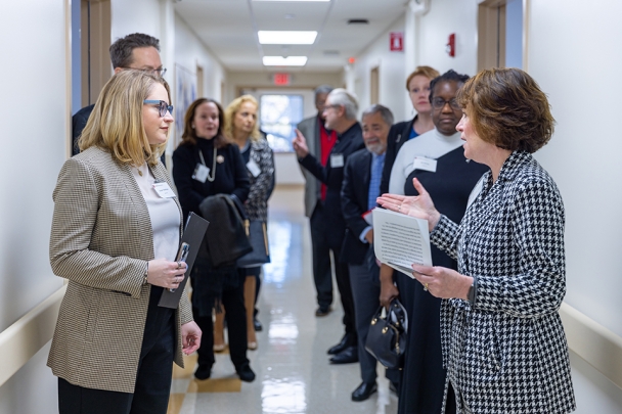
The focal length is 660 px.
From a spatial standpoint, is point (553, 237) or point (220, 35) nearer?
point (553, 237)

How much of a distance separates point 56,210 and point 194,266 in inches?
85.8

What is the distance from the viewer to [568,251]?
2.62 m

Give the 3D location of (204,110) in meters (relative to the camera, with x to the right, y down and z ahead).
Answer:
(-0.65, -0.59, 4.02)

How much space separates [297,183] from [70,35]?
1634 centimetres

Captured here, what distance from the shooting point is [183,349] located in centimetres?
224

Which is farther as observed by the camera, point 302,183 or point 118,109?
point 302,183

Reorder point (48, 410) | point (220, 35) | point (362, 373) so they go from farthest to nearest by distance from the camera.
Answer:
point (220, 35)
point (362, 373)
point (48, 410)

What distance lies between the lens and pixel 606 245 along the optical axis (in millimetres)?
2227

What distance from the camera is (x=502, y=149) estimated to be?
1757 millimetres

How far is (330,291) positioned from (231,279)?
6.34ft

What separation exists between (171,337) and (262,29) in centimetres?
725

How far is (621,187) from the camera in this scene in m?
2.09

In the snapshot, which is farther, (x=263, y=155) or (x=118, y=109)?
(x=263, y=155)

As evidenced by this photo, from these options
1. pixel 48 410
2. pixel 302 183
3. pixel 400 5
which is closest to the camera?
pixel 48 410

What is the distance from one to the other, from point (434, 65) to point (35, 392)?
4.54 metres

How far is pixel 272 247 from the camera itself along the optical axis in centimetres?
933

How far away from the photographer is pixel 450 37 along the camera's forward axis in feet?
16.7

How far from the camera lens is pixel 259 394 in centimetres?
383

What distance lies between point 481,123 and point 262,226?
2953mm

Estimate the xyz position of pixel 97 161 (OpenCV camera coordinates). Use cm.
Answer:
(-60, -13, 186)

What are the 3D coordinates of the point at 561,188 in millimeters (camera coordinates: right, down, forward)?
(1023, -75, 2699)

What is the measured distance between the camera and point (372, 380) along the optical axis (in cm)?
376
